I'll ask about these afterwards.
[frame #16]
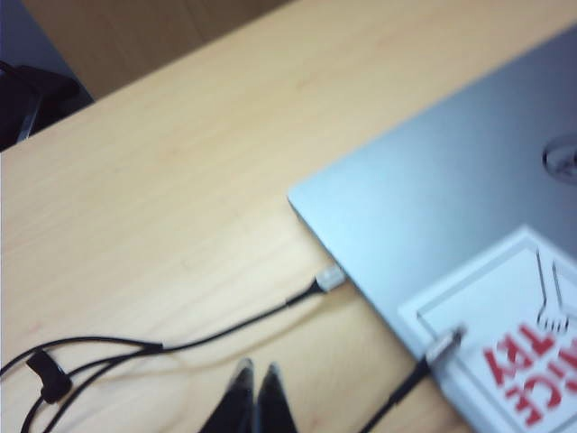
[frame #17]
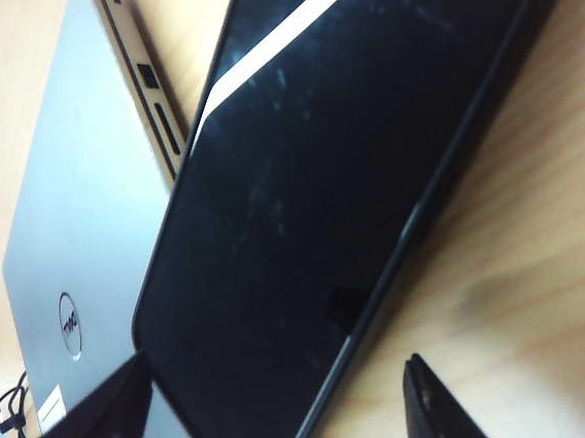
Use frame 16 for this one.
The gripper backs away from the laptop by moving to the left.
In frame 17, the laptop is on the left.
